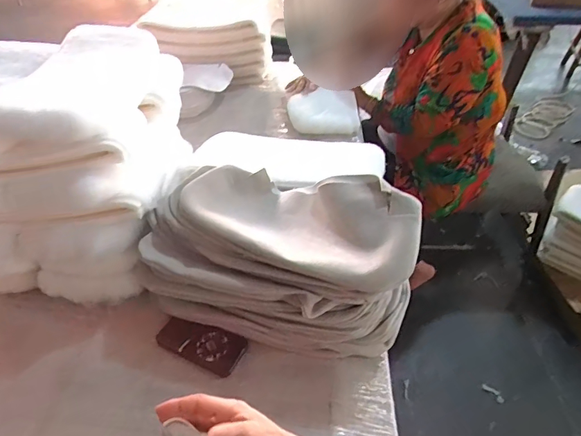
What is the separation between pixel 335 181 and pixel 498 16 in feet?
6.637

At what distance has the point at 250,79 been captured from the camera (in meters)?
1.612

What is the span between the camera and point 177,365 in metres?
0.745

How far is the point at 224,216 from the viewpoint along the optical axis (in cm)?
77.1

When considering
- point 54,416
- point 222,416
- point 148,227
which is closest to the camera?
point 222,416

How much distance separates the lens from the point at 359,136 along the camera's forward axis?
131.4 centimetres

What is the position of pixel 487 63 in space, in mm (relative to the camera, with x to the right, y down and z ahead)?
(555, -436, 1238)

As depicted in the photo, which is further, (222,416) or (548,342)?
(548,342)

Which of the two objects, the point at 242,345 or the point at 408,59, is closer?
the point at 242,345

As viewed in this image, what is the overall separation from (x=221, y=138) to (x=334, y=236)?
0.498 m

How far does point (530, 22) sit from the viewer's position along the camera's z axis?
2.086 meters

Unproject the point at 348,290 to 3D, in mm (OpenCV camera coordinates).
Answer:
(92, 116, 684)

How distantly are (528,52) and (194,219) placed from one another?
205.0 centimetres

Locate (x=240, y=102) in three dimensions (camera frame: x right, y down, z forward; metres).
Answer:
(-0.165, -0.380, 1.390)

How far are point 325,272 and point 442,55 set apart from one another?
90.3cm

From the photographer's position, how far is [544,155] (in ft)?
7.922

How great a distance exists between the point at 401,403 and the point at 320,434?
956 mm

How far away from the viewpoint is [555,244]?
5.477 ft

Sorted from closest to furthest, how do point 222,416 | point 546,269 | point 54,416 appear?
point 222,416 → point 54,416 → point 546,269

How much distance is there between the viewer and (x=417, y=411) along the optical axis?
58.45 inches

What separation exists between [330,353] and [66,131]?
590 mm

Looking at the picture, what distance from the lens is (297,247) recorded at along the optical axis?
730 millimetres

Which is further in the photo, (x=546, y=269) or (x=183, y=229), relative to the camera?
(x=546, y=269)
